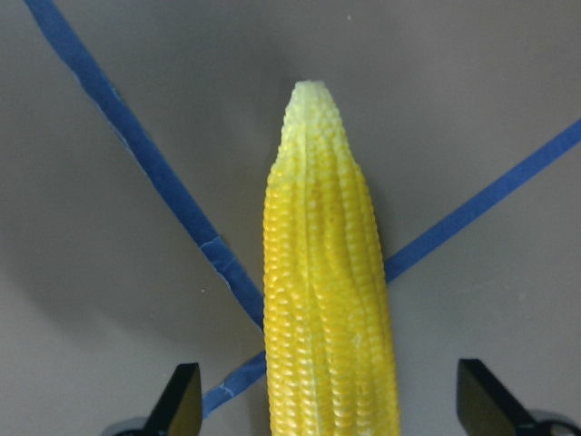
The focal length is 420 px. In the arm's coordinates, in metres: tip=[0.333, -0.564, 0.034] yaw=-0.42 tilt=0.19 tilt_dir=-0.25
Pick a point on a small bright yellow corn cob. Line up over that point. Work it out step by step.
Small bright yellow corn cob: at (328, 331)
Where the gripper would land: (325, 370)
Offset right in the image: about 0.000 m
Offset up in the image: about 0.017 m
Image right, in the arm's axes = (cos(yaw), sin(yaw)) = (cos(-0.42), sin(-0.42)) = (0.913, -0.408)
Image up, in the arm's axes = (-sin(yaw), cos(yaw)) = (0.408, 0.913)
Move = offset right * image right + offset up * image up = 0.000 * (0.913, -0.408) + 0.017 * (0.408, 0.913) = (0.007, 0.016) m
Goal = tip + move = (0.333, -0.564) + (0.007, 0.016) = (0.340, -0.548) m
Length of the move = sqrt(0.007^2 + 0.016^2) = 0.017 m
Lined up to begin with (within 0.02 m)? 0.017 < 0.02, so yes
